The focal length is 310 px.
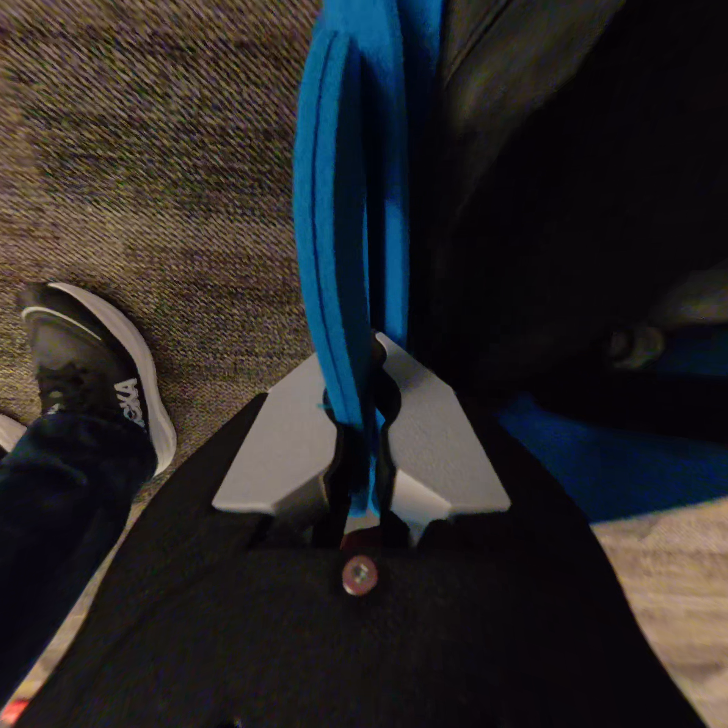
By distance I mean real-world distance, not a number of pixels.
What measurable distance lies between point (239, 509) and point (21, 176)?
20.87 inches

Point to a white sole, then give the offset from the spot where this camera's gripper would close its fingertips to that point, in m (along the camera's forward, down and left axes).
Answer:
[144, 363], offset (0.285, 0.015, 0.315)

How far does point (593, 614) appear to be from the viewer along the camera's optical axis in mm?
48

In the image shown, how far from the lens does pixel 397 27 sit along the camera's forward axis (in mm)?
63

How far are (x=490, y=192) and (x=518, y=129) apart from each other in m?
0.014

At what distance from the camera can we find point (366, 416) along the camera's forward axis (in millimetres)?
90

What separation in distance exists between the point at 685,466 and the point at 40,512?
53.9cm

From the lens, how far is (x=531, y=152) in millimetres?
76

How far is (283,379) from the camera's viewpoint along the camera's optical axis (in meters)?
0.100

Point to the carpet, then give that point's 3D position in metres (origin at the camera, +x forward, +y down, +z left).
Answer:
(156,178), at (0.353, -0.214, 0.239)

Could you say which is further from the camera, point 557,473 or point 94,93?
point 94,93

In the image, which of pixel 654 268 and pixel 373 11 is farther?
pixel 654 268

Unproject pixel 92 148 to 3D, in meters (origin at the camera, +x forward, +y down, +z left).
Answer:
(0.340, -0.240, 0.302)

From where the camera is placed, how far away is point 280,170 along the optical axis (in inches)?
13.73

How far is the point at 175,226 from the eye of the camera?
1.229 feet

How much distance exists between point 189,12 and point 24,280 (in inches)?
14.92

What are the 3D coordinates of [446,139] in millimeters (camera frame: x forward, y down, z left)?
(87, -64, -23)

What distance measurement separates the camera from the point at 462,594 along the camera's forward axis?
47mm

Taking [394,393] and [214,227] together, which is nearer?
[394,393]

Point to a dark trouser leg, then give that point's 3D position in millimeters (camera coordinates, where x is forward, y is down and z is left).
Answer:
(58, 491), at (311, 130, 311)
